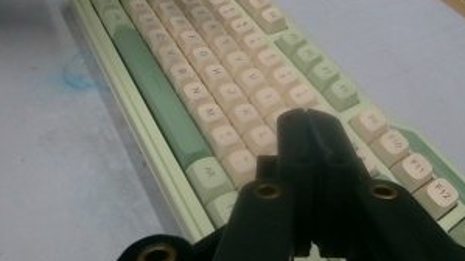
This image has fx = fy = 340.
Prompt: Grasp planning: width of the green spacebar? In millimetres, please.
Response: About 17 mm.

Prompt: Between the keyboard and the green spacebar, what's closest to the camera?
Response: The green spacebar.

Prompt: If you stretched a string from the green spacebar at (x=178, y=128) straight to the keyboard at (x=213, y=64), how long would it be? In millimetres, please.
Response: About 58 mm.

